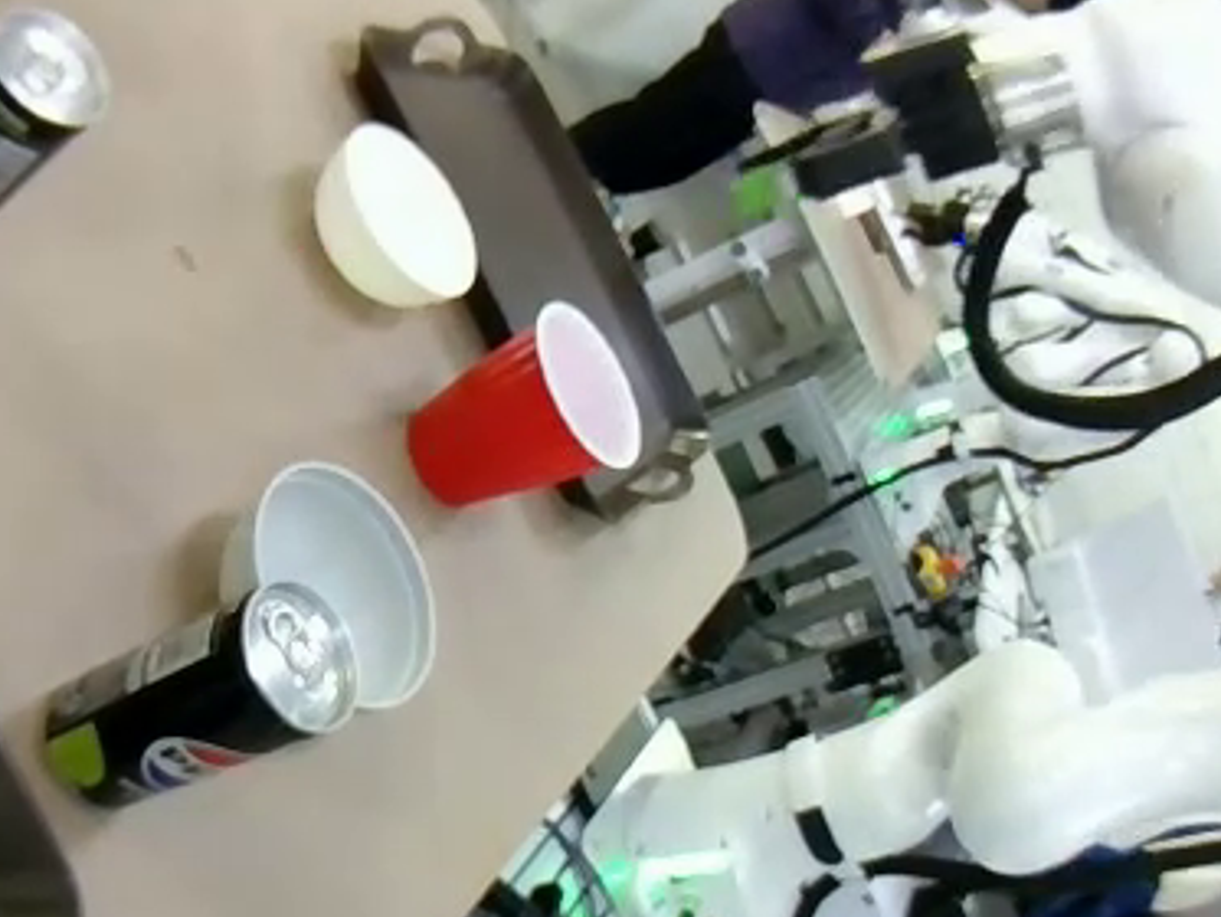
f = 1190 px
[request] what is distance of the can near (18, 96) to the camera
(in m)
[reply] 0.339 m
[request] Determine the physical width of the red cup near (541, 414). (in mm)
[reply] 79 mm
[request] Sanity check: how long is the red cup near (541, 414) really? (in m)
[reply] 0.130 m
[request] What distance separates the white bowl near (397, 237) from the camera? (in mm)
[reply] 646 mm
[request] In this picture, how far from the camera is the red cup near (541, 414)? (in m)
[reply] 0.598 m
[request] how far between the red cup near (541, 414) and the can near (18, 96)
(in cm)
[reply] 32.4 cm
